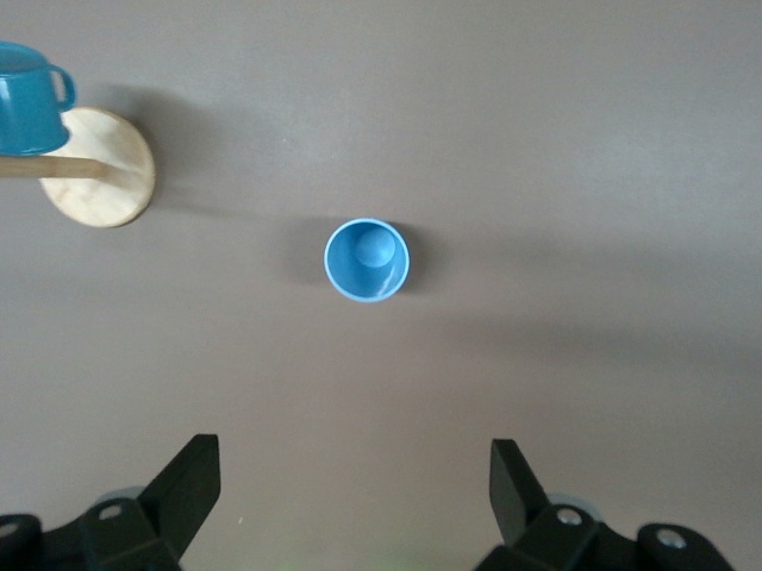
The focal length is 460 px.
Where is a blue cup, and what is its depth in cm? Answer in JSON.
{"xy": [32, 130], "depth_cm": 38.8}
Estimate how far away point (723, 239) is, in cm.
50.8
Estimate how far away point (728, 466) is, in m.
0.57
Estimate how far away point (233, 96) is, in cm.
49.7
